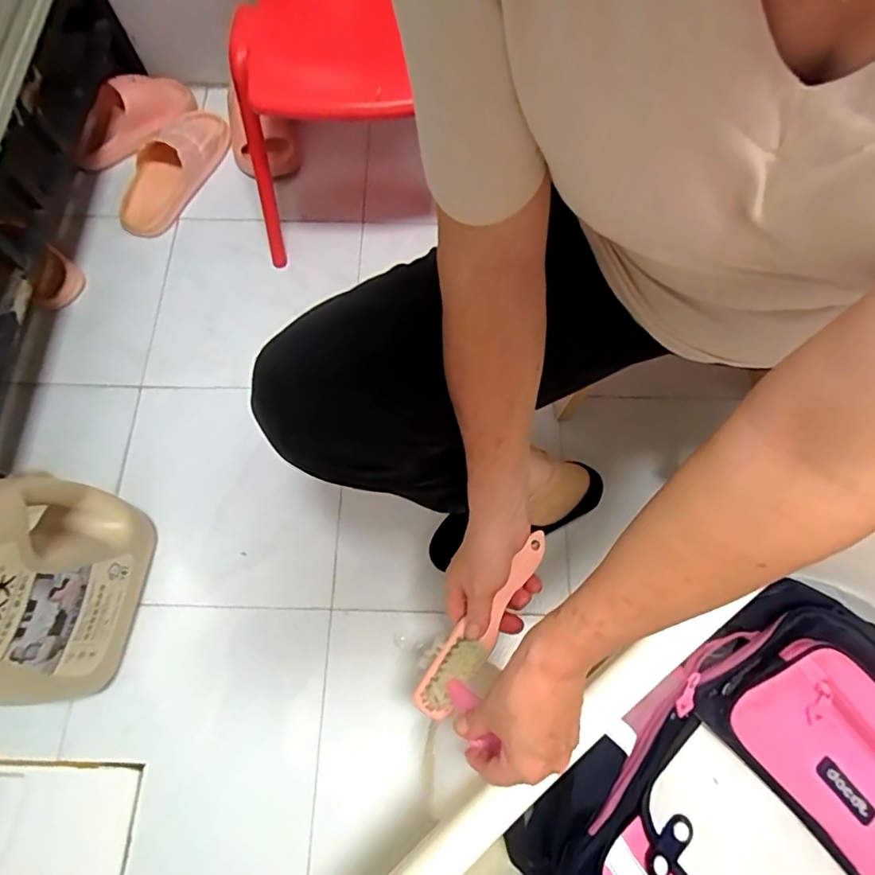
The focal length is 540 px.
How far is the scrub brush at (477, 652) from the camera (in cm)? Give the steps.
Opposite edges: (544, 534), (422, 713)
Physical span parallel to the image plane ≈ 18.6 cm
Span in pixels = √((544 - 422)² + (713 - 534)²) = 217 px
Distance = focal length · physical span / span in pixels = 540 · 18.6 / 217 = 46.3 cm
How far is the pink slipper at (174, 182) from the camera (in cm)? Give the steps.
Opposite edges: (215, 114), (125, 230)
Physical span parallel to the image plane ≈ 24.3 cm
Span in pixels = √((215 - 125)² + (230 - 114)²) = 147 px
Distance = focal length · physical span / span in pixels = 540 · 24.3 / 147 = 89.3 cm
